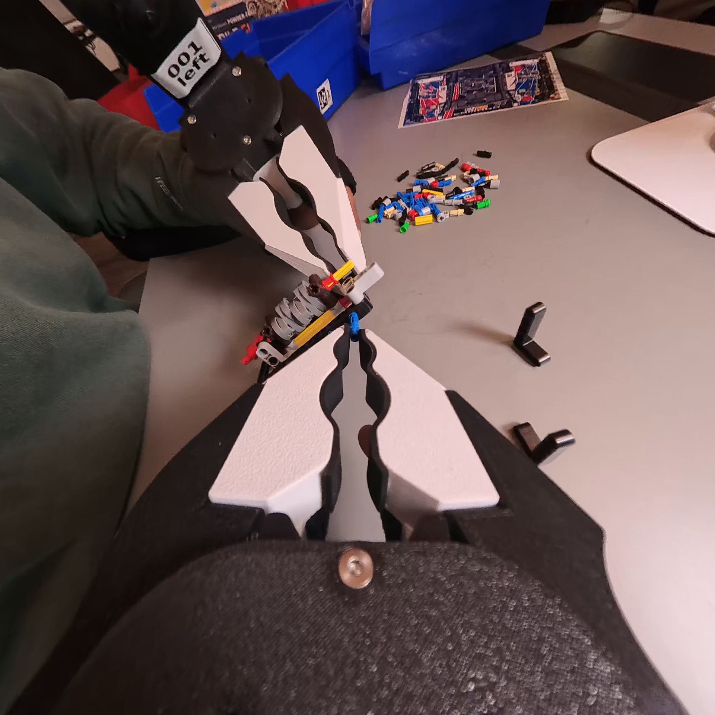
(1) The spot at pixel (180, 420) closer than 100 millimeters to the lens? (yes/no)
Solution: no
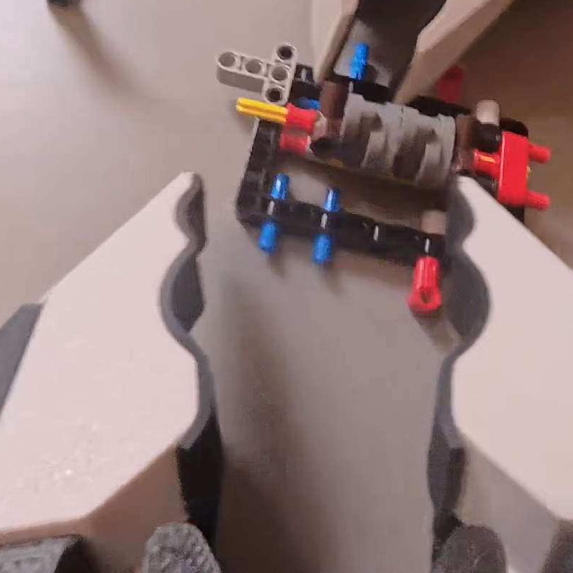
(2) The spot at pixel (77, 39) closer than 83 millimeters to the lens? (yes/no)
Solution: no
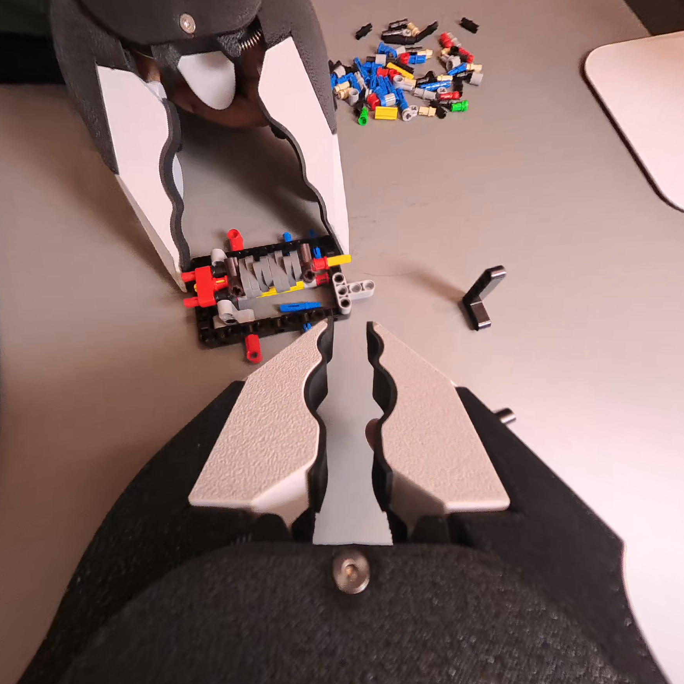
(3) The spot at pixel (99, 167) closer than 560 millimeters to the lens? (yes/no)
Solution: yes
